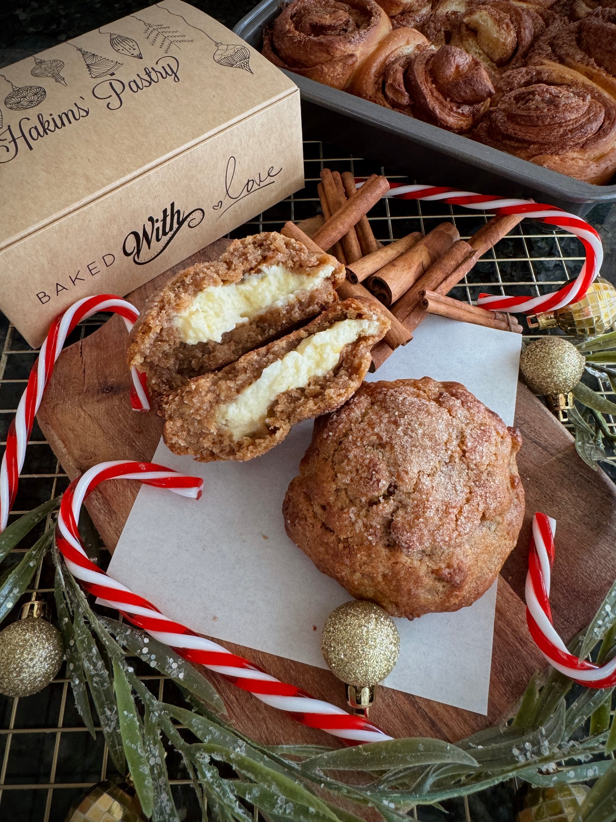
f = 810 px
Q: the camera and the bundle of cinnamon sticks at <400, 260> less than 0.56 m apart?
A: Yep.
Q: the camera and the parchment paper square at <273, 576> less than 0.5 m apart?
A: Yep.
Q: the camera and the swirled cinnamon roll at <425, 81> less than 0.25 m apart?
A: Nope.
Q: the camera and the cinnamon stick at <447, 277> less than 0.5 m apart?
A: Yep.
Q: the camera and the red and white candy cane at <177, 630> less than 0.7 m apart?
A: Yep.
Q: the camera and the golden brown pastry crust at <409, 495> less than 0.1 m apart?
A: Nope.
